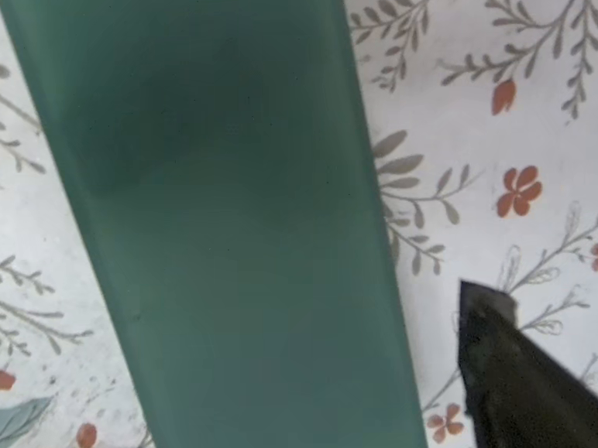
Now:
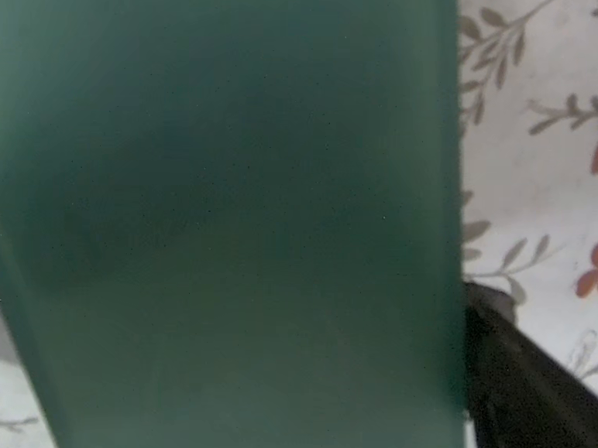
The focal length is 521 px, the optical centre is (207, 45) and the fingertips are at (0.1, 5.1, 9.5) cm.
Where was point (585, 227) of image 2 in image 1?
[495, 158]
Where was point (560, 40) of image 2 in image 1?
[453, 14]
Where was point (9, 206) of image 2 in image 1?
[74, 131]
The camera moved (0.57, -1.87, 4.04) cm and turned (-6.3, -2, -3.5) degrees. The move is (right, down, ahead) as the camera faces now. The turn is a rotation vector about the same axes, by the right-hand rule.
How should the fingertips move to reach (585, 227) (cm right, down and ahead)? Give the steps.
In image 1: (495, 158)
Lens distortion: small
With the camera's turn undone = (495, 158) rotated by (6.3, 2, 3.5) degrees = (508, 119)
Disparity in y = 119 - 227 = -108 px
Pixels from centre = 119 - 45 = 74 px
Depth = (focal length * move down - pixels from centre * move ahead) / disparity = (521 * (-1.87) - 74 * 4.04) / (-108) = (-974.27 - 298.96) / (-108) = -1273.23 / (-108) = 11.8 cm
Right of the camera ~ 8.6 cm
Down from the camera ~ 3.9 cm
Offset = (right, down, depth) - fingertips = (8.6, 3.9, 11.8) - (0.1, 5.1, 9.5) = (8.5, -1.2, 2.3) cm
Would closing now pinch that exact spot? no
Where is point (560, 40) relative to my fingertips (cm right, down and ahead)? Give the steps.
In image 1: (453, 14)
Lens distortion: small
With the camera's turn undone = (453, 14) rotated by (6.3, 2, 3.5) degrees = (482, -29)
Disparity in x = 482 - 560 = -78 px
Pixels from centre = 482 - 207 = 275 px
Depth = (focal length * move right - pixels from centre * move ahead) / disparity = (521 * 0.57 - 275 * 4.04) / (-78) = (296.97 - 1111) / (-78) = -814.03 / (-78) = 10.4 cm
Right of the camera = (x - centre x) * depth / focal length = (560 - 207) * 10.4 / 521 = 7.0 cm
Down from the camera = (y - centre y) * depth / focal length = (40 - 45) * 10.4 / 521 = -0.1 cm
Offset = (right, down, depth) - fingertips = (7.0, -0.1, 10.4) - (0.1, 5.1, 9.5) = (6.9, -5.2, 0.9) cm
Would closing now pinch that exact spot? no
